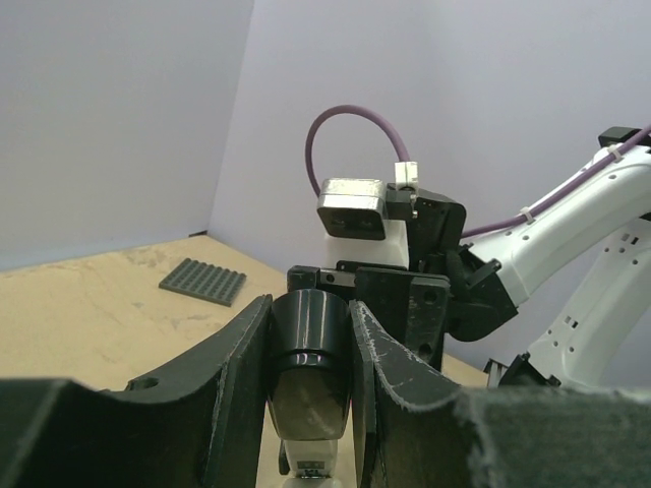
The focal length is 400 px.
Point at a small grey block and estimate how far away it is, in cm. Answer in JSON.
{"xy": [199, 280], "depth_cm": 72.7}
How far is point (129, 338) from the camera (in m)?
0.530
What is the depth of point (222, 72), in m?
0.847
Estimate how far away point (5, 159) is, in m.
0.561
